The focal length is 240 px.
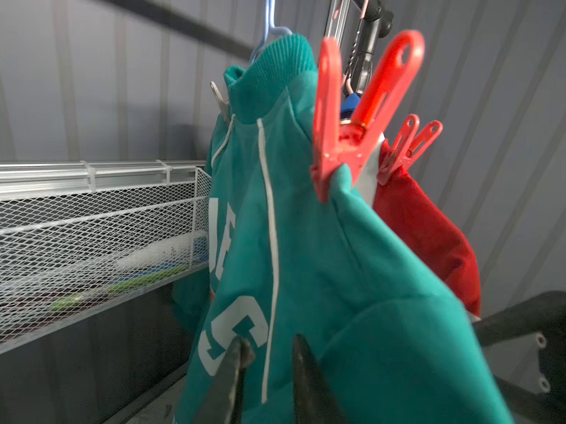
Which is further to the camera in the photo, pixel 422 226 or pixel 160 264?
pixel 160 264

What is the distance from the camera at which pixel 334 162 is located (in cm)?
9.7

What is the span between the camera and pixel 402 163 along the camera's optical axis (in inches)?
7.96

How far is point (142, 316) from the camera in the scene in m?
0.43

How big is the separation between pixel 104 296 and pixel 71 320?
0.03 metres

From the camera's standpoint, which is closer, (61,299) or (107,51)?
(61,299)

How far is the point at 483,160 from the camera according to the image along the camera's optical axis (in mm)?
488

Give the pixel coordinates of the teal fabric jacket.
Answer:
(331, 274)

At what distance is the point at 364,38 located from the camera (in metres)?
0.33

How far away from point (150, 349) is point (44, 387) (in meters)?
0.17

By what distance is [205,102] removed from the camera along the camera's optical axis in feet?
1.28

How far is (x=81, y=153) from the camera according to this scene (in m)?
0.28

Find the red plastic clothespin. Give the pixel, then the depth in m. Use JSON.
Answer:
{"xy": [325, 128], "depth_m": 0.090}

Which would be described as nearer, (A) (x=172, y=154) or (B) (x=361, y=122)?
(B) (x=361, y=122)

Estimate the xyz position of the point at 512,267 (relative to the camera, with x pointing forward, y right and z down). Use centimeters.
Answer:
(49.1, 43.9, 10.0)

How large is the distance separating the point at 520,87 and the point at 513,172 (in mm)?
137

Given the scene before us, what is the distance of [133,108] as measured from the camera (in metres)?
0.31

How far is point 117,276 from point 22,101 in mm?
196

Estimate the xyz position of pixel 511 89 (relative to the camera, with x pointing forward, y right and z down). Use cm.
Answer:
(45.1, 40.3, -20.3)
